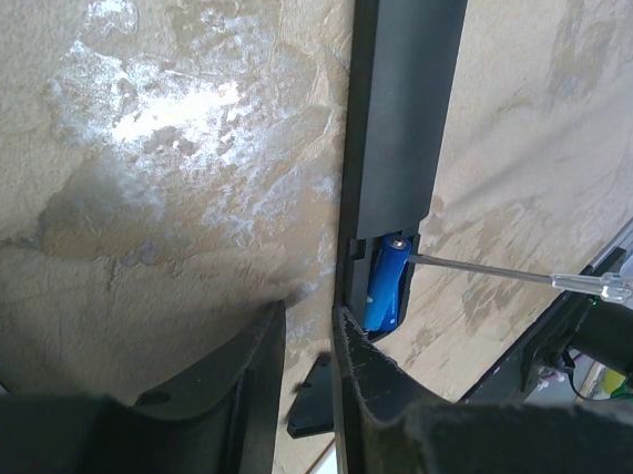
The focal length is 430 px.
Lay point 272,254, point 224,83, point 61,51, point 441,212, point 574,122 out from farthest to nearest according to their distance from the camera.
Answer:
point 574,122, point 441,212, point 272,254, point 224,83, point 61,51

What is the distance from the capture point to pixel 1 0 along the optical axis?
0.245 feet

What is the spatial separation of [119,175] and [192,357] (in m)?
0.063

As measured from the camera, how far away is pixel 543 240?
0.309 meters

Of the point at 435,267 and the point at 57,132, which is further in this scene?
the point at 435,267

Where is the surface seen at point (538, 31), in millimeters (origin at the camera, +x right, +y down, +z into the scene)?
(99, -92, 188)

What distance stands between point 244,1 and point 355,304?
0.357 feet

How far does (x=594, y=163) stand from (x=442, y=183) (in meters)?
0.200

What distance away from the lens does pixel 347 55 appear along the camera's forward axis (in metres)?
0.126

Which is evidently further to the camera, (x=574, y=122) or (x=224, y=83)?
(x=574, y=122)

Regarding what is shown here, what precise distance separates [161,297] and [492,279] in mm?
221

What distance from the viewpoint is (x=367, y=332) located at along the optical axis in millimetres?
180

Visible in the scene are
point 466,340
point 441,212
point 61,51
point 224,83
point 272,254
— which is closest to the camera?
point 61,51

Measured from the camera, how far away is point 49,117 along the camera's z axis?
86mm

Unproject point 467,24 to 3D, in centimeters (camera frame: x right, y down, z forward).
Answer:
(5.5, -7.7, 15.5)

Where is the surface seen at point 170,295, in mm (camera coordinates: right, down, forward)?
(-40, 16, 121)

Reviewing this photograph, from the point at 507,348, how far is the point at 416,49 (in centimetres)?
31.2

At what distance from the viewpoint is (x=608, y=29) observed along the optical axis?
0.767 ft

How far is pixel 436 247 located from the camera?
0.681 feet

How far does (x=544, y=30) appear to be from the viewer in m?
0.191

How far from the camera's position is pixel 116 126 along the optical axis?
0.094 meters

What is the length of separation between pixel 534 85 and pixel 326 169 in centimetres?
13.3

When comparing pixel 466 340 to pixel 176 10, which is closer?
pixel 176 10
